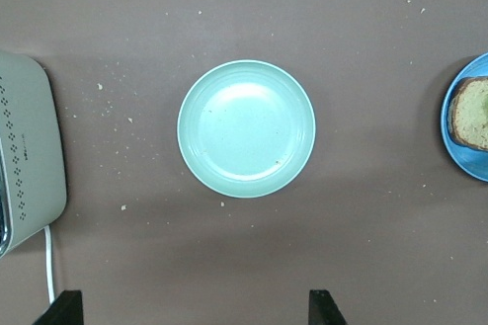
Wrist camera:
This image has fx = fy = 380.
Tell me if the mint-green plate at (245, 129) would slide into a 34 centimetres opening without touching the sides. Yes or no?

Yes.

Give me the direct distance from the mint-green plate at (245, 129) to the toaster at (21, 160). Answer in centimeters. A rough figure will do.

30

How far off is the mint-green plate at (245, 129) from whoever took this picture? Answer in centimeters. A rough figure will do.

57

